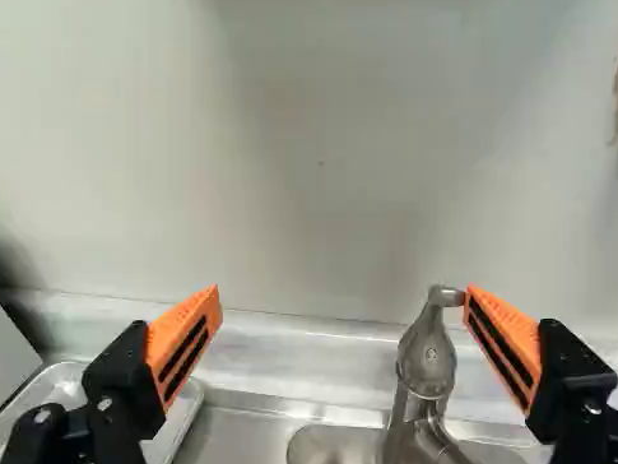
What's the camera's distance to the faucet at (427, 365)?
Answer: 22.9 cm
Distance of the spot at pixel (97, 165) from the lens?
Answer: 33.6 cm
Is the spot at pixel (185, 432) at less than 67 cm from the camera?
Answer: yes
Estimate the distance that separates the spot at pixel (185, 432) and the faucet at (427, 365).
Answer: 30.1 cm
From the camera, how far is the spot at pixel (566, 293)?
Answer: 30.1 cm
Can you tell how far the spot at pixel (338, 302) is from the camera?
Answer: 37.4 cm
